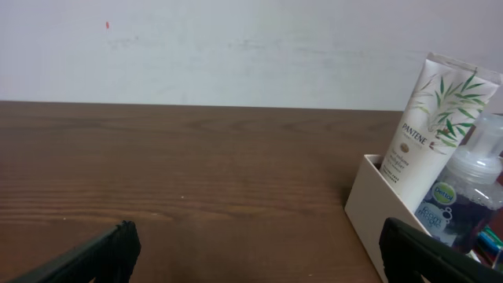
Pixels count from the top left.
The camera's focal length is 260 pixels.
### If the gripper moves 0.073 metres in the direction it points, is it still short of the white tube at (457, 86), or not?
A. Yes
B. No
A. Yes

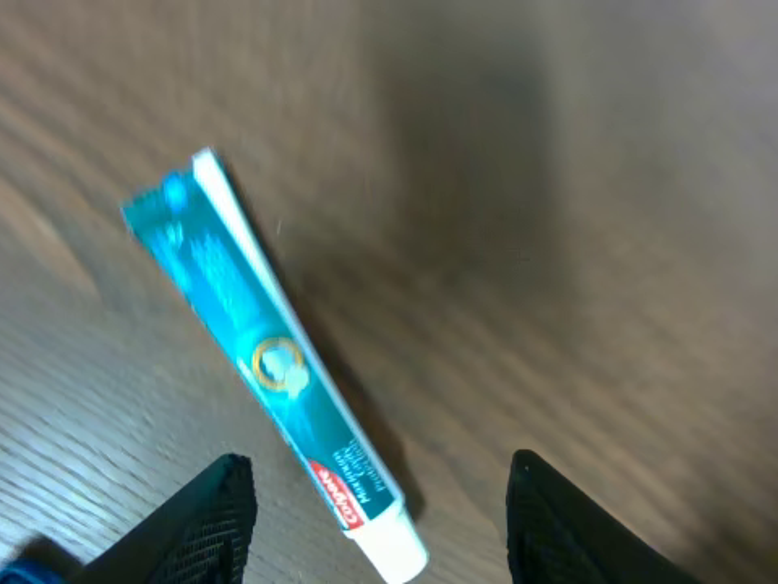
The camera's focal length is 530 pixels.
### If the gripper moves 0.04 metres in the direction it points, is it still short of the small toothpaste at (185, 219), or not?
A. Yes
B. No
A. Yes

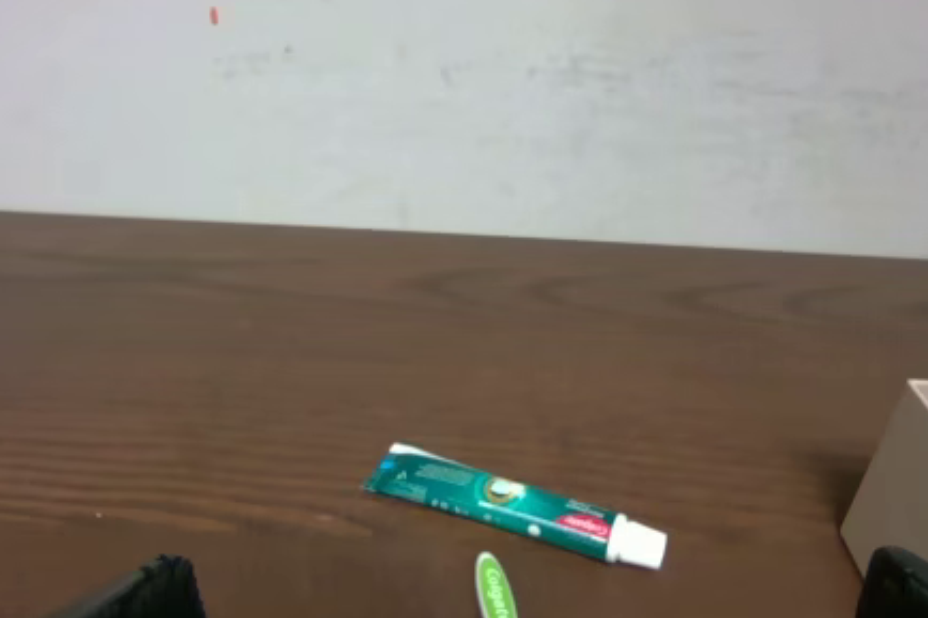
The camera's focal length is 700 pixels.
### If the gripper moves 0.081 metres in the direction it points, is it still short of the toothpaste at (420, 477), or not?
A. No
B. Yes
B. Yes

